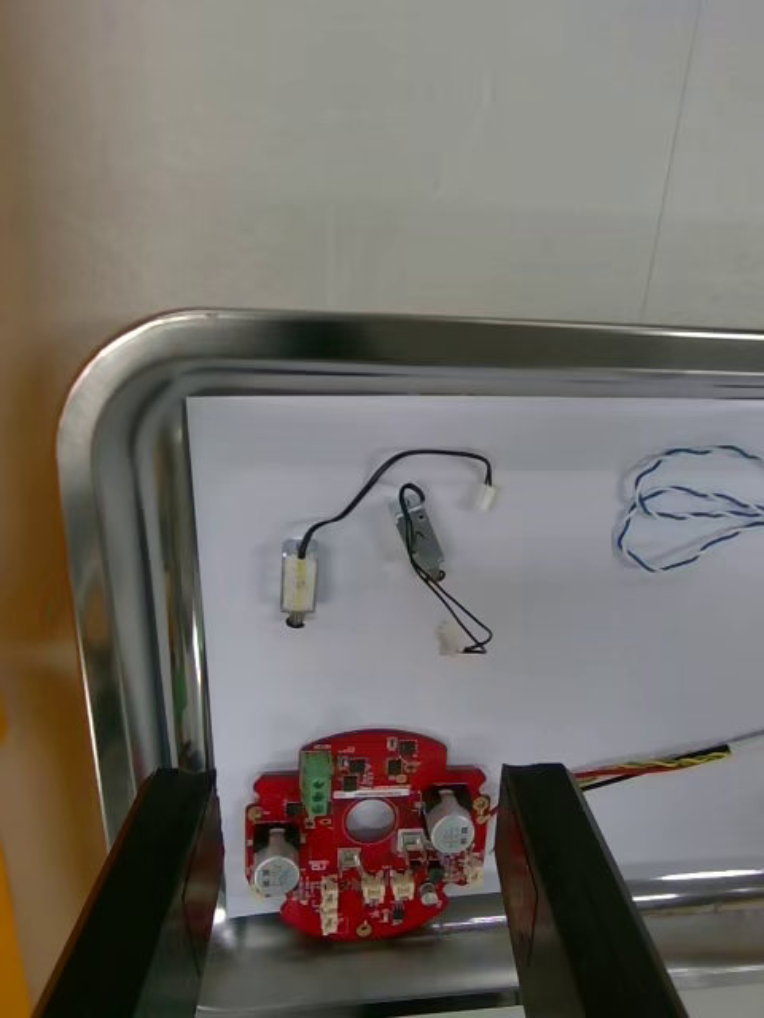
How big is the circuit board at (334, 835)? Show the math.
Real size ≈ 9.1 cm
Edge pixels: (245, 835), (486, 835)
Size in the image = 486 − 245 = 241 px
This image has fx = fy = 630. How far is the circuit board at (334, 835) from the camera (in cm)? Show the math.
Depth = focal length × real size / size in the image = 630 × 9.1 / 241 = 23.8 cm
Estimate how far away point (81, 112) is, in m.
0.156
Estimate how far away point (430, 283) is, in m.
0.178
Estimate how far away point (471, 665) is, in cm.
22.0
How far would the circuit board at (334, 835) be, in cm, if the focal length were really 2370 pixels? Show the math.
Depth = focal length × real size / size in the image = 2370 × 9.1 / 241 = 89.5 cm
